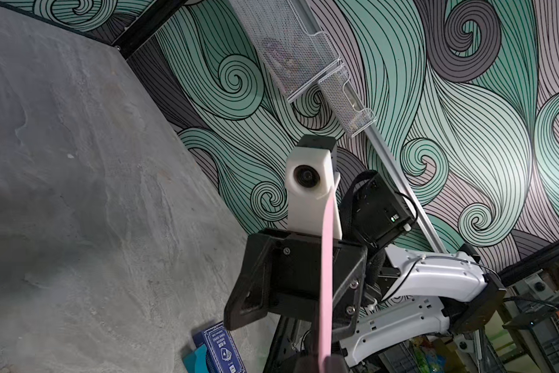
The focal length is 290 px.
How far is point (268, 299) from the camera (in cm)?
26.6
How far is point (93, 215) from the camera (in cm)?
40.4
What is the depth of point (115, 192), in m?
0.460
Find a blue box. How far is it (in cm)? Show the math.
Pixel: (224, 364)
Endpoints: (206, 364), (236, 348)
Size in the image = sqrt((236 - 206)^2 + (364 - 348)^2) = 34 px
Actual size: about 5.4 cm
Distance from the camera = focal length * actual size / size in the image = 290 * 5.4 / 34 = 46.1 cm
